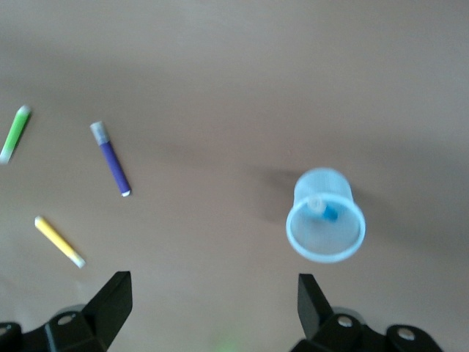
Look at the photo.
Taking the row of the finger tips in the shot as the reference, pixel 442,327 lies below it.
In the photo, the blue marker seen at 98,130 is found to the left of the gripper.
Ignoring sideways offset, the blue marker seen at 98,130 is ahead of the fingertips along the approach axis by 0.321 meters.
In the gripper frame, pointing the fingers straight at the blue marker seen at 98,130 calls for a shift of 0.215 meters to the left and 0.102 meters up.
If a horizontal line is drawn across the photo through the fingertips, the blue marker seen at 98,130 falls above it.
